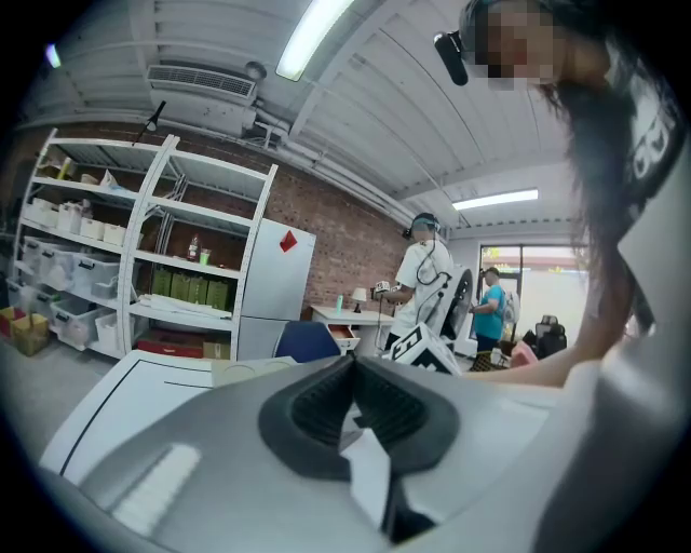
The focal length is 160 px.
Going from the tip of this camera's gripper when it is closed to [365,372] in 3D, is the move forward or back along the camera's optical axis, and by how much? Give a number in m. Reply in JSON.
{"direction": "back", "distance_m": 0.020}

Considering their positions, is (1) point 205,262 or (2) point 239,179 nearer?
(1) point 205,262

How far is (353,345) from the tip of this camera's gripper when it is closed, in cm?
179.9

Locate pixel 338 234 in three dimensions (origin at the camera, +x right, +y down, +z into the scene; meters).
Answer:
(-0.139, -0.607, 2.373)

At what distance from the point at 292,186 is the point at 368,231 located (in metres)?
1.391

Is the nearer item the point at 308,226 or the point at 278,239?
the point at 278,239

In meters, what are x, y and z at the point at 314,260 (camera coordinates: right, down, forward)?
(-0.452, -0.204, 2.190)

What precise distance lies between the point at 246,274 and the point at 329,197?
5.373ft

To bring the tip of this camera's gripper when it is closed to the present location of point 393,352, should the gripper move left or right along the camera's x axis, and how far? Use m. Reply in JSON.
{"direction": "right", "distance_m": 0.054}

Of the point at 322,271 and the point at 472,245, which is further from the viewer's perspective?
the point at 472,245

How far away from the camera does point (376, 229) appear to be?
9.127 ft

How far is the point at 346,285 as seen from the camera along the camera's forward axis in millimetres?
2515

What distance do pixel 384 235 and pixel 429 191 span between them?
3.511ft

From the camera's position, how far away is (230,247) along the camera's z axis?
1590 millimetres

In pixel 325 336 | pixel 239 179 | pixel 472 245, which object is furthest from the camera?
pixel 472 245

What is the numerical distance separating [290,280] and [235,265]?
0.805 m

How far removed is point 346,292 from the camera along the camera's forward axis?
252.4 cm

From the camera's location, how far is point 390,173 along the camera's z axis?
7.281 feet

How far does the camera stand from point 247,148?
155.0 centimetres

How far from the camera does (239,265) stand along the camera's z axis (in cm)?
166.0

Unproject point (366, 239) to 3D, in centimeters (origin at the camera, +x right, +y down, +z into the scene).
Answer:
(31.2, -61.1, 267.3)

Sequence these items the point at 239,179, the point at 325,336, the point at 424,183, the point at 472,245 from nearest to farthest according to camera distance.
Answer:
the point at 325,336
the point at 239,179
the point at 424,183
the point at 472,245

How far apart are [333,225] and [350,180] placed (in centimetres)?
66.7

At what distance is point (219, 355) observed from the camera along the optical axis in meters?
1.180

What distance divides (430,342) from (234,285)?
1.749m

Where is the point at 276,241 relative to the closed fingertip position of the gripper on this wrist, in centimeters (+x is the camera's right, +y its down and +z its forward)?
(-61.9, -35.0, 121.5)

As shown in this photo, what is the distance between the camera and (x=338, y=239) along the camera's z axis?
7.802 ft
